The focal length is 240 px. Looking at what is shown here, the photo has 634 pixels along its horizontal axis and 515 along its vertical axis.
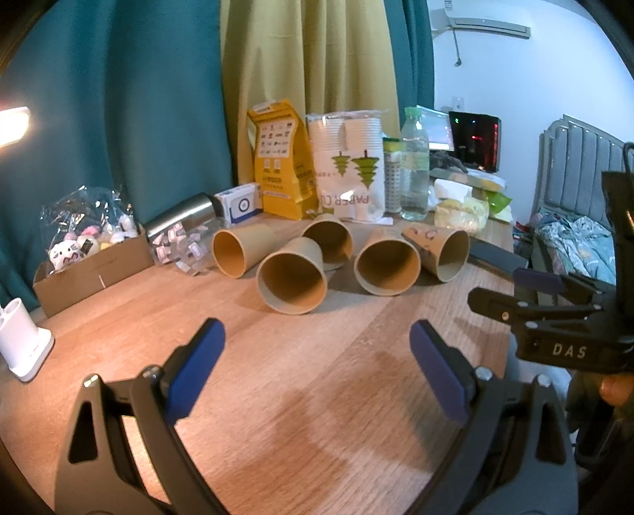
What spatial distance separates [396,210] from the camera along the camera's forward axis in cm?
49.8

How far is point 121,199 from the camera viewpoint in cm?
35.9

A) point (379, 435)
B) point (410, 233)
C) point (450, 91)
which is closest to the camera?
point (379, 435)

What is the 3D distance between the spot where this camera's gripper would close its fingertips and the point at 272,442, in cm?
9.8

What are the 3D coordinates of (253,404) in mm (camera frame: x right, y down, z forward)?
(-48, 114, 161)

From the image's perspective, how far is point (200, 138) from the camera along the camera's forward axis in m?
0.436

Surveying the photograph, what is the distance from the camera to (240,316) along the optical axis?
25.7cm

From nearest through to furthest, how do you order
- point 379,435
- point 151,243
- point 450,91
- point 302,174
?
point 379,435 < point 151,243 < point 302,174 < point 450,91

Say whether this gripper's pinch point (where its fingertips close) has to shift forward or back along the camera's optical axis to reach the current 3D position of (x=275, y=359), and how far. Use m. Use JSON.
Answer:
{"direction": "forward", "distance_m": 0.072}

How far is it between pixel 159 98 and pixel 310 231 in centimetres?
40.1

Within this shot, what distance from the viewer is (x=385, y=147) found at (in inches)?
17.37

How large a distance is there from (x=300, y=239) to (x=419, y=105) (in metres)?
1.555

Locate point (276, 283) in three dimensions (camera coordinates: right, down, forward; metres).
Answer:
(-0.044, 0.030, 0.279)

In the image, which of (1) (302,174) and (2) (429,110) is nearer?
(1) (302,174)

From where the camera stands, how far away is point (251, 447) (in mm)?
127

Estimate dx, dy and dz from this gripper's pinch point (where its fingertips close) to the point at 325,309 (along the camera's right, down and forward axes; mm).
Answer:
(12, 22, 132)

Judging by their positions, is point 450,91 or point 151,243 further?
point 450,91

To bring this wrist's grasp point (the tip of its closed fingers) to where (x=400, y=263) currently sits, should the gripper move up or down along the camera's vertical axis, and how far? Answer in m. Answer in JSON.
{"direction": "up", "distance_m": 0.028}

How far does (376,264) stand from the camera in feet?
1.011

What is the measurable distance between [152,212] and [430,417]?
21.30 inches

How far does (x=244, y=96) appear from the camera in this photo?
1.414ft

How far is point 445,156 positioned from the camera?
491 millimetres

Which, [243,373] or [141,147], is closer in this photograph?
[243,373]

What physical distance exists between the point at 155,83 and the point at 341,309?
0.513 metres

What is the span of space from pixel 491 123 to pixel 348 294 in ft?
6.660

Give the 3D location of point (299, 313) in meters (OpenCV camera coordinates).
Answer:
(-0.016, 0.059, 0.256)

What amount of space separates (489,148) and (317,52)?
165.9 cm
